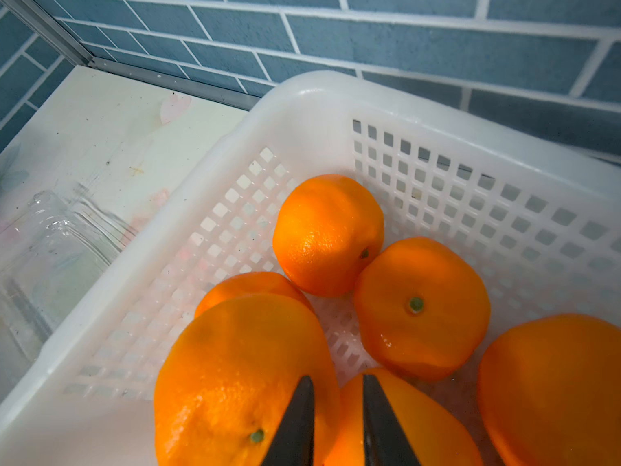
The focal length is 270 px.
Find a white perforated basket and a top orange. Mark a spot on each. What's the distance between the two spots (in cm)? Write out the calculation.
White perforated basket: at (575, 236), depth ~ 11.6 cm
Top orange: at (328, 239), depth ~ 16.0 cm
Gap in the image plane ~ 10.5 cm
Depth gap = 16.0 - 11.6 = 4.4 cm
Distance = sqrt(gap in the image plane**2 + depth gap**2) = sqrt(10.5**2 + 4.4**2) = 11.4 cm
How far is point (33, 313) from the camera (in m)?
0.313
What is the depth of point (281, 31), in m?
0.248
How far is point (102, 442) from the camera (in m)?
0.160
